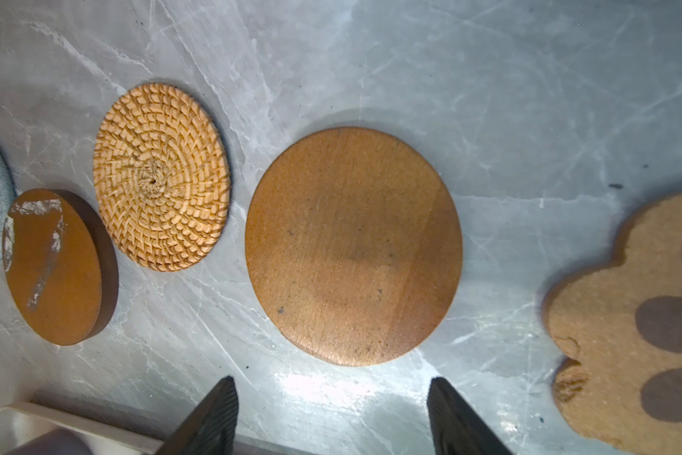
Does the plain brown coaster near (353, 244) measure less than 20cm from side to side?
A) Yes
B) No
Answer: A
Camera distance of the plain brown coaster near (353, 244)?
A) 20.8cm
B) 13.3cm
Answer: B
